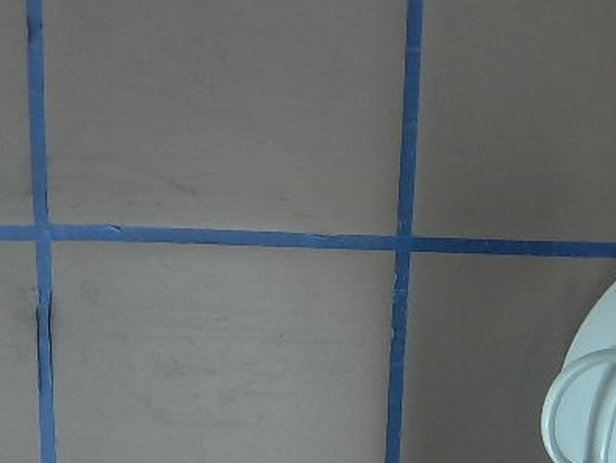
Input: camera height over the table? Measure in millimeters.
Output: 474 mm
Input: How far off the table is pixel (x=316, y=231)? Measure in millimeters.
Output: 0 mm
